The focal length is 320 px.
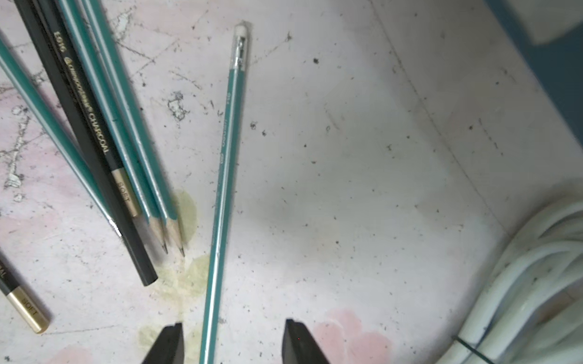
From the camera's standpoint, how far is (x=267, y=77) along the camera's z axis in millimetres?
153

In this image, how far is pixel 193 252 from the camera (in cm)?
15.6

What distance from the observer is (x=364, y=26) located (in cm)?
15.9

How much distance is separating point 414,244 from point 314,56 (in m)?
0.102

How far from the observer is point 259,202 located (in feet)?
0.524

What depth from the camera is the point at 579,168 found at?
0.189m

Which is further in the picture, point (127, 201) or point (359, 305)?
point (359, 305)

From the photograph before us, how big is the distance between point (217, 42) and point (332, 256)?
0.116m

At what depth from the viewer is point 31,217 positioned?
13.8 cm

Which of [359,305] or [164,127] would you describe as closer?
[164,127]

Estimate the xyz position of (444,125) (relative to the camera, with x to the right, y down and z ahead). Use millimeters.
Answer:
(73, -27, 173)

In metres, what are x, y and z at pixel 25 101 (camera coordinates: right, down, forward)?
(-0.126, -0.035, 0.126)

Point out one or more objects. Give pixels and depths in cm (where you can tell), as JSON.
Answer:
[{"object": "floral mat", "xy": [345, 179], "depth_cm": 16.7}, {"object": "coiled white cable", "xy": [540, 301]}, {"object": "single pencil", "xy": [225, 179], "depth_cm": 15.2}]

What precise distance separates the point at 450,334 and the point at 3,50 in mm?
259

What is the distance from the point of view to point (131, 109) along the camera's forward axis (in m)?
0.137

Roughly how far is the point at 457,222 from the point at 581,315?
6.0 centimetres

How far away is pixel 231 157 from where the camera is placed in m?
0.152

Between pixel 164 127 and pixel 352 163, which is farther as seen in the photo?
pixel 352 163
